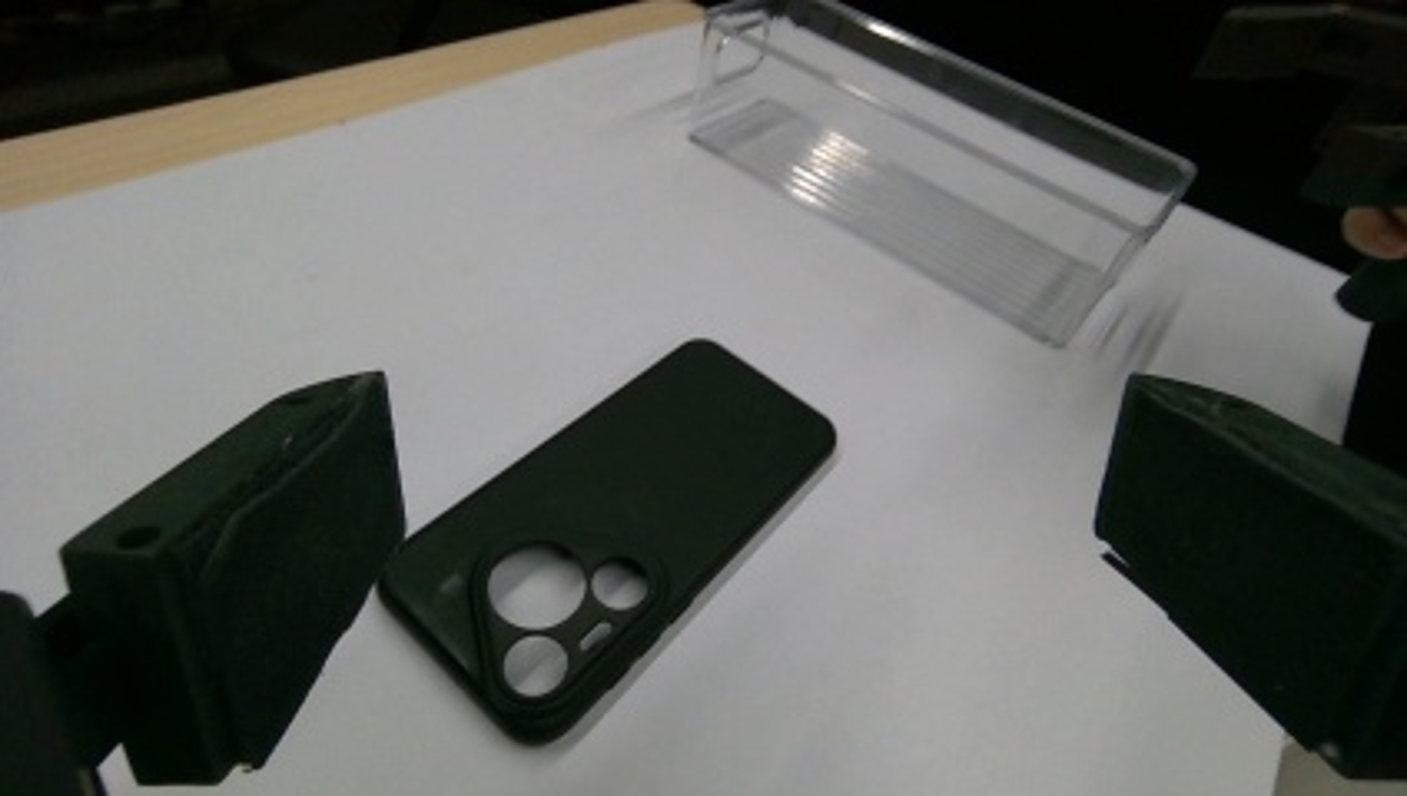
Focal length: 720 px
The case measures eight centimetres across.
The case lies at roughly twenty-four centimetres from the camera.
